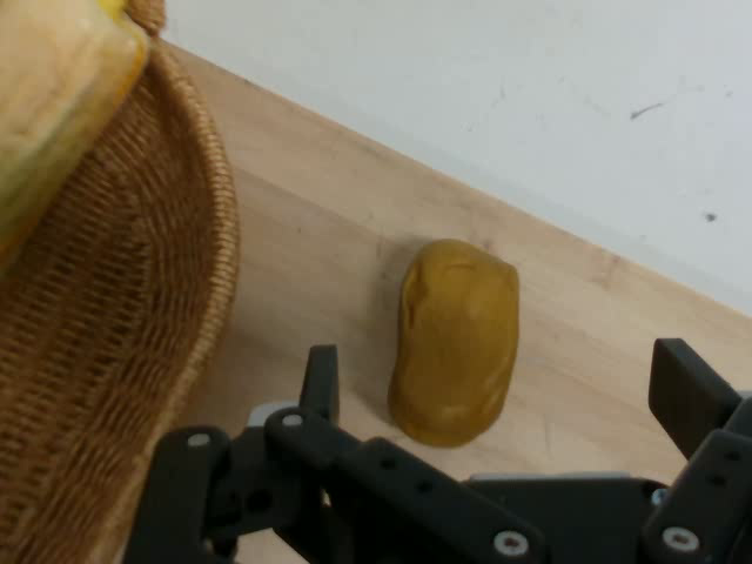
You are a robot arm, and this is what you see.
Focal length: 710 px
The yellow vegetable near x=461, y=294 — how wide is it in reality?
5.0cm.
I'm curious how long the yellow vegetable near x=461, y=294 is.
9.0cm.
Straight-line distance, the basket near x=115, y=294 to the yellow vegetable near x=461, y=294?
15.8cm.
